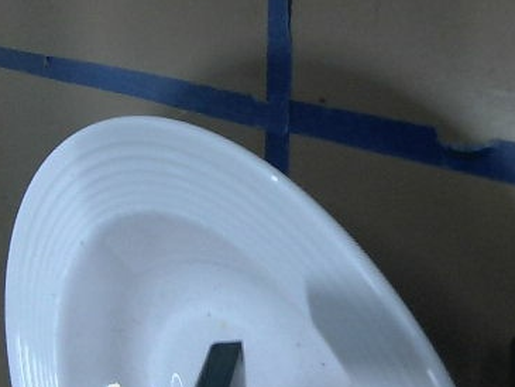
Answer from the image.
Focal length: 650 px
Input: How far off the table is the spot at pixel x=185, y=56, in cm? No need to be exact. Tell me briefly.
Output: It's 0 centimeters up.
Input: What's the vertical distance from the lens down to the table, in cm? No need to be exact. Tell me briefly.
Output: The camera is at 13 centimeters.
